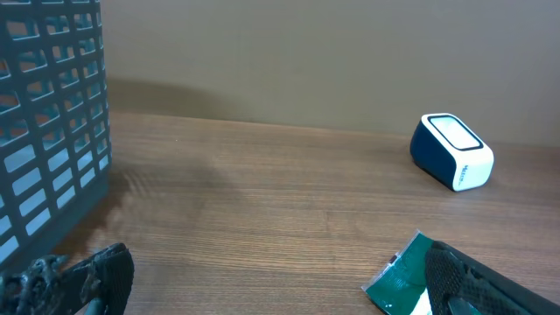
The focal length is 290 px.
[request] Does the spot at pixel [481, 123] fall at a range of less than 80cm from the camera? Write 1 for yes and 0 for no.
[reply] 1
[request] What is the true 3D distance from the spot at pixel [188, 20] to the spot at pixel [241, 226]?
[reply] 41.7cm
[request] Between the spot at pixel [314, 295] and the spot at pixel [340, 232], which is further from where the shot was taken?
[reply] The spot at pixel [340, 232]
